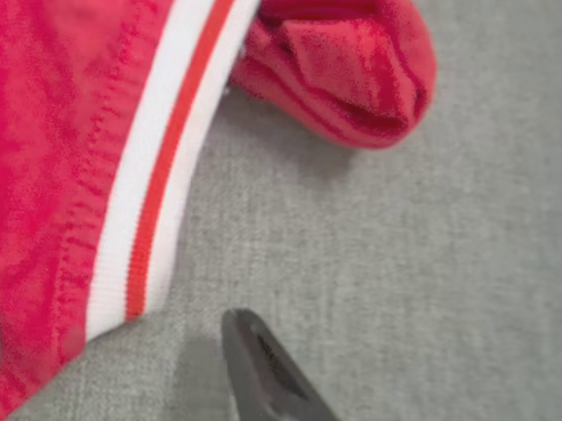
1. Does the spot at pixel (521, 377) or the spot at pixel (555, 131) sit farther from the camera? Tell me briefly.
The more distant is the spot at pixel (555, 131).
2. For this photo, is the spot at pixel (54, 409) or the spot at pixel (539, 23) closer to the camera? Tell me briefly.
The spot at pixel (54, 409), I think.
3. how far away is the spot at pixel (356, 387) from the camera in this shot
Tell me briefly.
Somewhere near 126 millimeters.
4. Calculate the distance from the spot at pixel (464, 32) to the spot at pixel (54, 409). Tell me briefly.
About 155 millimeters apart.
